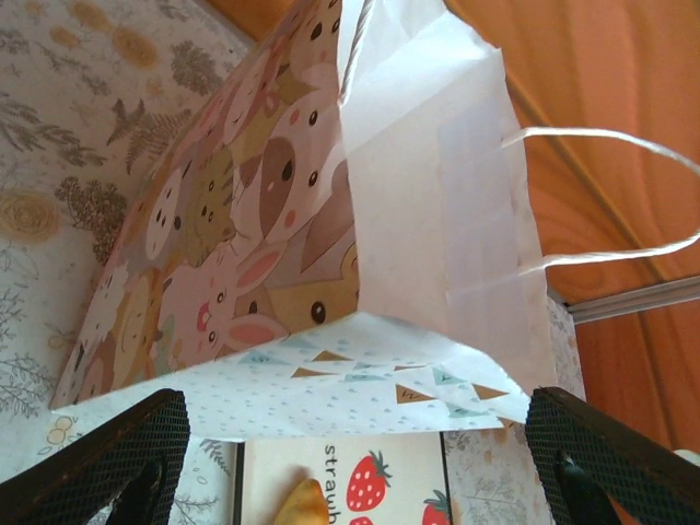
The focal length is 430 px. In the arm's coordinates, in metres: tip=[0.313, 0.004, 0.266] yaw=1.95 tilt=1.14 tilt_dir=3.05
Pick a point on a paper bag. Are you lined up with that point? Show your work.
Paper bag: pixel (416, 164)
Going straight down, the gripper lands at: (65, 455)
Offset right in the image ≈ 0.103 m
Offset up in the image ≈ 0.162 m
Image right, in the arm's axes = (cos(yaw), sin(yaw)) = (cos(1.95), sin(1.95)) = (-0.370, 0.929)
Image up, in the arm's axes = (-sin(yaw), cos(yaw)) = (-0.929, -0.370)
Move = offset right × image right + offset up × image up = 0.103 × (-0.370, 0.929) + 0.162 × (-0.929, -0.370) = (-0.189, 0.036) m
Target = tip + move = (0.313, 0.004) + (-0.189, 0.036) = (0.124, 0.040) m
Distance to move = √((-0.189)² + 0.036²) = 0.192 m
Lined up (within 0.02 m)? 0.192 ≥ 0.02, so no
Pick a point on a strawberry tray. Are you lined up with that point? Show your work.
Strawberry tray: pixel (371, 480)
Going straight down, the gripper lands at: (65, 455)
Offset right in the image ≈ 0.270 m
Offset up in the image ≈ -0.012 m
Image right, in the arm's axes = (cos(yaw), sin(yaw)) = (cos(1.95), sin(1.95)) = (-0.370, 0.929)
Image up, in the arm's axes = (-sin(yaw), cos(yaw)) = (-0.929, -0.370)
Move = offset right × image right + offset up × image up = 0.270 × (-0.370, 0.929) + (-0.012) × (-0.929, -0.370) = (-0.089, 0.255) m
Target = tip + move = (0.313, 0.004) + (-0.089, 0.255) = (0.224, 0.259) m
Distance to move = √((-0.089)² + 0.255²) = 0.270 m
Lined up (within 0.02 m)? 0.270 ≥ 0.02, so no
